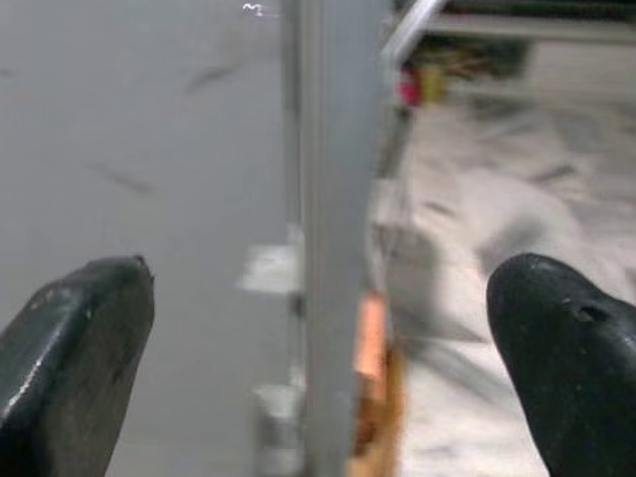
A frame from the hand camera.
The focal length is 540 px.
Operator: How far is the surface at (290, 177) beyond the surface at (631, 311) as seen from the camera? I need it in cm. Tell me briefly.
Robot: 19.6 centimetres behind.
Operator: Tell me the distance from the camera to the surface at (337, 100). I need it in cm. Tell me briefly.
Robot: 24.6 centimetres, roughly.
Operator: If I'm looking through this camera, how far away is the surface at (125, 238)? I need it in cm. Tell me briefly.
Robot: The depth is 29.8 centimetres.
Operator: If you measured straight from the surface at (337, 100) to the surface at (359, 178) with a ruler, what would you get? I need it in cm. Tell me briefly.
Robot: About 4.2 centimetres apart.
